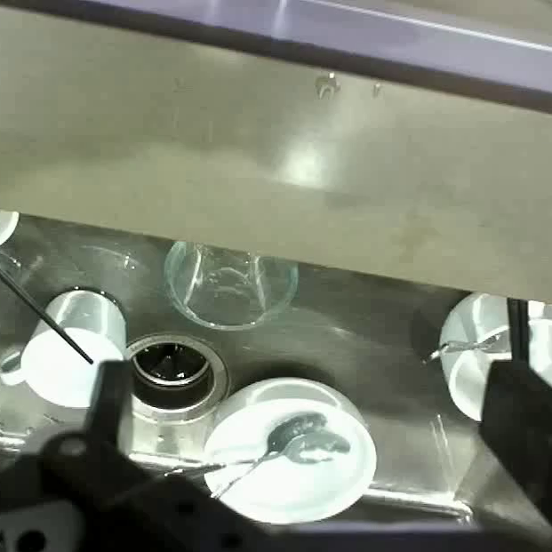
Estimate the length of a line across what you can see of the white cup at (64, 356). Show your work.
Physical size ≈ 10.4 cm
Edge pixels: (37, 394), (108, 297)
Size in the image = √((108 - 37)² + (394 - 297)²) = 120 px
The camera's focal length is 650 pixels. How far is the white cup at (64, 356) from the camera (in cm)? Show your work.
Depth = focal length · physical size / size in the image = 650 · 10.4 / 120 = 56.3 cm
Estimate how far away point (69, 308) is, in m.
0.550
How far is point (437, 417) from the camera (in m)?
0.659
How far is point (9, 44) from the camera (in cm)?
27.5
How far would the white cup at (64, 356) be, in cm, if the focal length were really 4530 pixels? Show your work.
Depth = focal length · physical size / size in the image = 4530 · 10.4 / 120 = 392.6 cm
